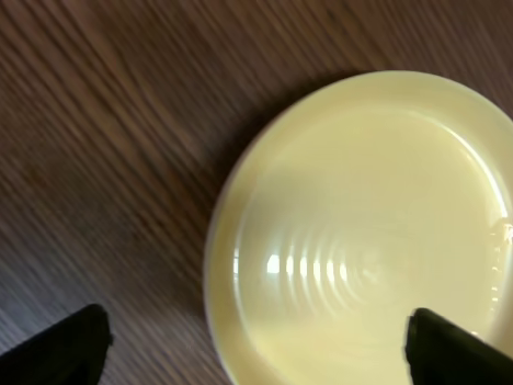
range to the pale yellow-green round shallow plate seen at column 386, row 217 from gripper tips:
128 mm.
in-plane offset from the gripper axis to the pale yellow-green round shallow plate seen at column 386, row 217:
Right by 72 mm, down by 25 mm.
